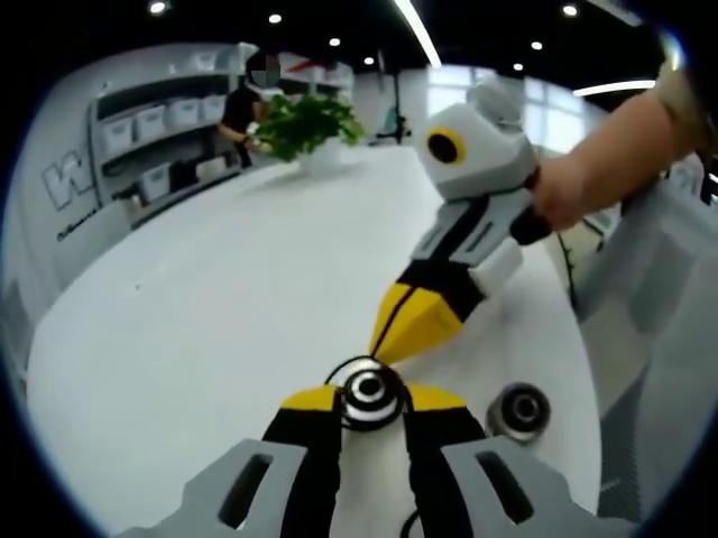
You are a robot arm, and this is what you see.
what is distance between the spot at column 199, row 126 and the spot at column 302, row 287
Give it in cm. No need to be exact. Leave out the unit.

215

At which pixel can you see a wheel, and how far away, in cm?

column 368, row 392, 12 centimetres

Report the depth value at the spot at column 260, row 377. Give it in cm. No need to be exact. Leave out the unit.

15

